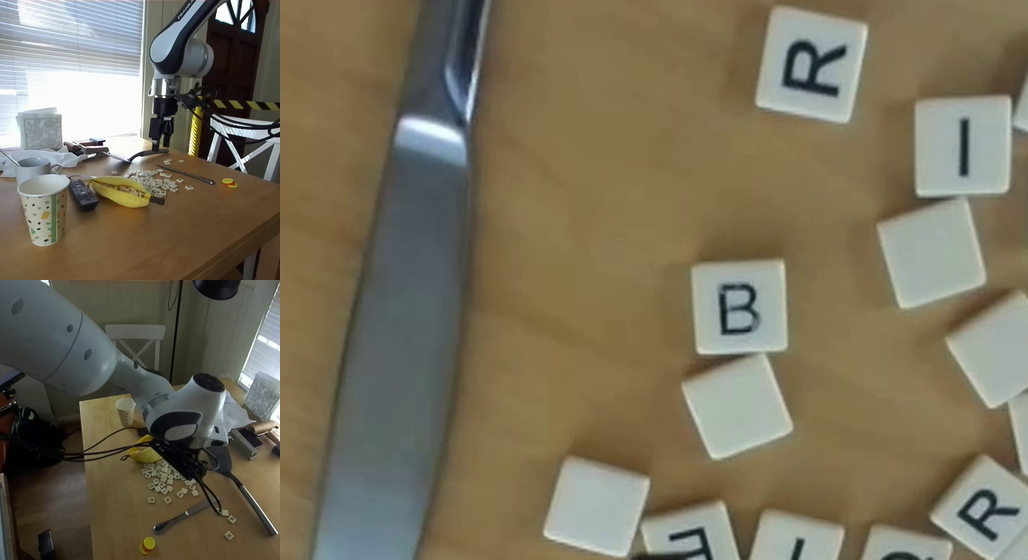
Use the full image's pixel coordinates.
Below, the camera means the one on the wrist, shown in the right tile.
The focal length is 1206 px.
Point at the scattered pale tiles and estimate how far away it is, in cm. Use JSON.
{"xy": [964, 145], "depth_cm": 23.7}
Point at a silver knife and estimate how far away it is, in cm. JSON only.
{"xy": [394, 373], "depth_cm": 24.5}
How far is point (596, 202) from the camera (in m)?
0.239
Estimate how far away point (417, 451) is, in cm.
25.2
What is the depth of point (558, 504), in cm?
25.9
